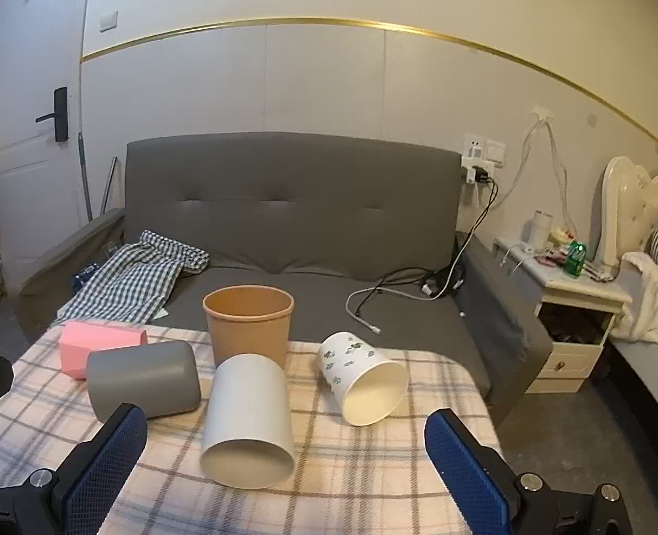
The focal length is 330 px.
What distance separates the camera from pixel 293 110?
105.1 centimetres

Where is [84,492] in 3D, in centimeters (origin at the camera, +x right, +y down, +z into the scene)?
(-5.7, 5.3, 5.0)

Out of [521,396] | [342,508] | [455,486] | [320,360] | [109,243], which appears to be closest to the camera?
[455,486]

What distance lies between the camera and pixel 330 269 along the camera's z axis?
3.524 feet

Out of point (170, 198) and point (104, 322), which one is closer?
point (104, 322)

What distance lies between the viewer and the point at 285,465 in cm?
22.3

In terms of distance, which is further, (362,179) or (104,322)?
(362,179)

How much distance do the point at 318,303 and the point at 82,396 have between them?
2.256ft

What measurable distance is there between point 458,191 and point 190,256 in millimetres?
894

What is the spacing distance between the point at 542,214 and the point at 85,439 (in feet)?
4.48

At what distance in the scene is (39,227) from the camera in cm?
120.9

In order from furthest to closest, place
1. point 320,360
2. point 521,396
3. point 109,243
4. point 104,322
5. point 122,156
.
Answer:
point 122,156
point 109,243
point 521,396
point 104,322
point 320,360

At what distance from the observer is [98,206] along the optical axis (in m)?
1.17

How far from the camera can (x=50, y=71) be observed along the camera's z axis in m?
0.91

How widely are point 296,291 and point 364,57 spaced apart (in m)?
0.82

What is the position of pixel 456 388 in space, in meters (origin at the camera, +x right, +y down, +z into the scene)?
(0.152, 0.135, 0.352)

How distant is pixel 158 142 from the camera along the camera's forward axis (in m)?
1.00

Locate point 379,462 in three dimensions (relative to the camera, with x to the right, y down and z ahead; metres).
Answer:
(0.049, 0.168, 0.255)

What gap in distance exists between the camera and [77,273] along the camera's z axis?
0.84 metres

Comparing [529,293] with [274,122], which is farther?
[274,122]

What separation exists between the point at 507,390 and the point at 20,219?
7.083 feet

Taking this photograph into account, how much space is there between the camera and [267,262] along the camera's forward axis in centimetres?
107.2

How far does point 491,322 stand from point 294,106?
89.5 cm
